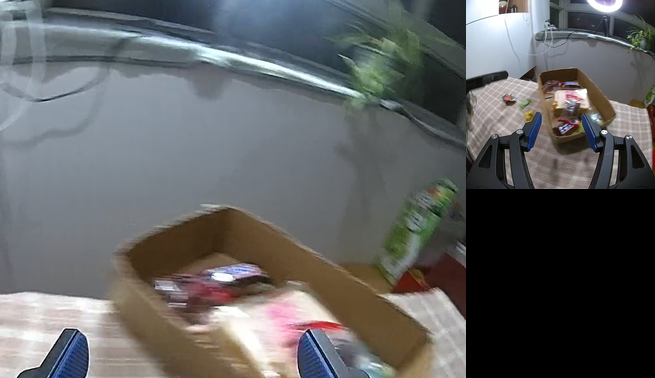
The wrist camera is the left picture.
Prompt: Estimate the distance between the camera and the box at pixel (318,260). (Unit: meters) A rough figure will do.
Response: Depth: 0.34m.

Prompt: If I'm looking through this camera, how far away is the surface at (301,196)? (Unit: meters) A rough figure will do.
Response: Approximately 0.80m.

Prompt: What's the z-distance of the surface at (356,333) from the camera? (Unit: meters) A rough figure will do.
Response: Its depth is about 0.33m.

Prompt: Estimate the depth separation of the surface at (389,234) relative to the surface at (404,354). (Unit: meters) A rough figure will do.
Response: 0.66m farther.

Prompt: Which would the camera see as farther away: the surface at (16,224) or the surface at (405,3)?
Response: the surface at (405,3)

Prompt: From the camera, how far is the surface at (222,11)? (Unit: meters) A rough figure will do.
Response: About 1.28m from the camera.

